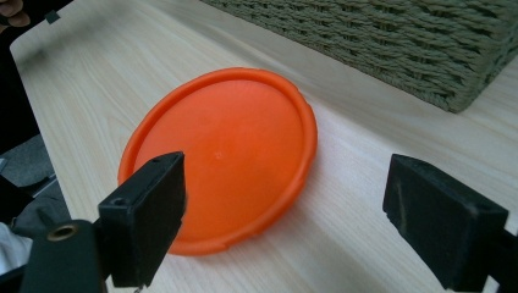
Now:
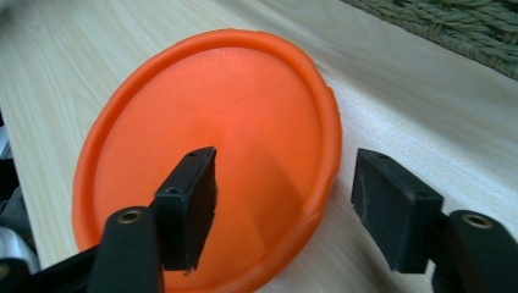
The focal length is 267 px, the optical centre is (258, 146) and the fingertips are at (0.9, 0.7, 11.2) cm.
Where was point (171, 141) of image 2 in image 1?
[191, 147]
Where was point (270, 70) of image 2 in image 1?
[268, 95]
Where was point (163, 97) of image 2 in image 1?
[184, 117]
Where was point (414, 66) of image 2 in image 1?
[366, 93]
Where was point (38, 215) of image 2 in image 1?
[77, 206]
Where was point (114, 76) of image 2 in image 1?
[143, 102]
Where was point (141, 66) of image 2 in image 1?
[167, 95]
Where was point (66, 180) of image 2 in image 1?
[102, 179]
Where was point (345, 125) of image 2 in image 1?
[320, 130]
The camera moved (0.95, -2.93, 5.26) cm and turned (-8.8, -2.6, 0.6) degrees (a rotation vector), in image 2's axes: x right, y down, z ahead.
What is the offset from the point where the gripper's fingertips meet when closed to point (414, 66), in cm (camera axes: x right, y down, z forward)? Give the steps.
Same point in image 1: (366, 93)
Lens distortion: small
Without the rotation = (366, 93) rotated by (8.8, 2.6, -0.6) degrees = (385, 46)
Shift in x = 385 - 414 = -29 px
Pixels from centre = 385 - 258 = 127 px
Depth = (focal length * move right - pixels from centre * move ahead) / shift = (267 * 0.95 - 127 * 5.26) / (-29) = (253.65 - 668.02) / (-29) = -414.37 / (-29) = 14.3 cm
Right of the camera = (x - centre x) * depth / focal length = (414 - 258) * 14.3 / 267 = 8.4 cm
Down from the camera = (y - centre y) * depth / focal length = (66 - 146) * 14.3 / 267 = -4.3 cm
Offset = (right, down, depth) - fingertips = (8.4, -4.3, 14.3) - (0.9, 0.7, 11.2) = (7.5, -5.0, 3.1) cm
Is that point where the fingertips would close? no
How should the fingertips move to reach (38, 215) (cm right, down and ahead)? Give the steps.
Same point in image 1: (77, 206)
Lens distortion: small
Without the rotation = (77, 206) rotated by (8.8, 2.6, -0.6) degrees = (98, 165)
Shift in x = 98 - 38 = 60 px
Pixels from centre = 98 - 258 = -160 px
Depth = (focal length * move right - pixels from centre * move ahead) / shift = (267 * 0.95 - (-160) * 5.26) / 60 = (253.65 - (-841.6)) / 60 = 1095.25 / 60 = 18.3 cm
Right of the camera ~ -15.3 cm
Down from the camera ~ 4.8 cm
Offset = (right, down, depth) - fingertips = (-15.3, 4.8, 18.3) - (0.9, 0.7, 11.2) = (-16.2, 4.1, 7.1) cm
Is that point where the fingertips would close? no
